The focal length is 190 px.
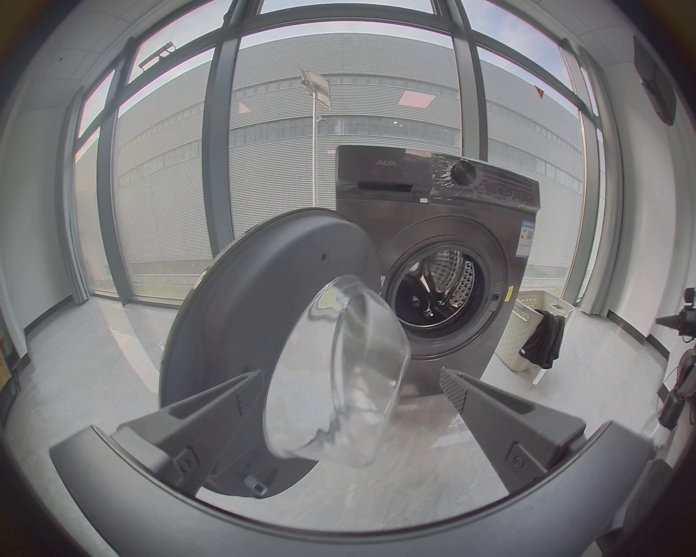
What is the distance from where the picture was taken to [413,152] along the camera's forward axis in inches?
14.26

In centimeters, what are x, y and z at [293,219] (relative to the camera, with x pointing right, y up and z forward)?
(-4.9, 5.4, 16.5)

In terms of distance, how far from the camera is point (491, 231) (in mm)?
422

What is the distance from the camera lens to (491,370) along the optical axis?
0.760 m

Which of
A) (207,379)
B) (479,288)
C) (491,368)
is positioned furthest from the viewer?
(491,368)

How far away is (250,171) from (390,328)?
1153 millimetres

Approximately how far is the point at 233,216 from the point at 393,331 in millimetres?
1171

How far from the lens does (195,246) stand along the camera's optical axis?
103.7cm

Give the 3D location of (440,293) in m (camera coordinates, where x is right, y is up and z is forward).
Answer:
(0.431, -0.072, 0.824)

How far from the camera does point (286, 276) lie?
0.151 meters

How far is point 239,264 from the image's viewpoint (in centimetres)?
12.0

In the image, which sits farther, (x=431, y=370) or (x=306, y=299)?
(x=431, y=370)

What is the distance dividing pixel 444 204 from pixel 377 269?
9.09 inches

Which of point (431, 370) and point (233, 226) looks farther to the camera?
point (233, 226)

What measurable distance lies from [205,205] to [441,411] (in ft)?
5.060

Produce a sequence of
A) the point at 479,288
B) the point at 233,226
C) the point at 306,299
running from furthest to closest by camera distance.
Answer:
1. the point at 233,226
2. the point at 479,288
3. the point at 306,299

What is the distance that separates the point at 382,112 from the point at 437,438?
4.978 ft

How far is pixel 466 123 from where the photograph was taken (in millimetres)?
778

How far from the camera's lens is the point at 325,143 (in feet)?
2.928

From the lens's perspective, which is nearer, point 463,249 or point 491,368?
point 463,249

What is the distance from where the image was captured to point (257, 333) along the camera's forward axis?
130 mm

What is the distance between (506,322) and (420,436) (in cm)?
50.3

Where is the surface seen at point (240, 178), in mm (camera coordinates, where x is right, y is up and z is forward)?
(-644, 597, 956)
